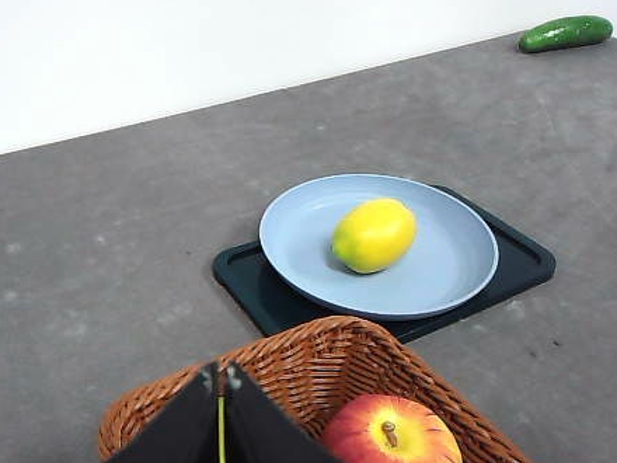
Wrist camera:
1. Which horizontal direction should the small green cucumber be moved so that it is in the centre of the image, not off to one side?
left
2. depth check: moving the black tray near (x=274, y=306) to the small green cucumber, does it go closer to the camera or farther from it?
farther
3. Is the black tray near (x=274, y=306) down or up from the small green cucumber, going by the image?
down
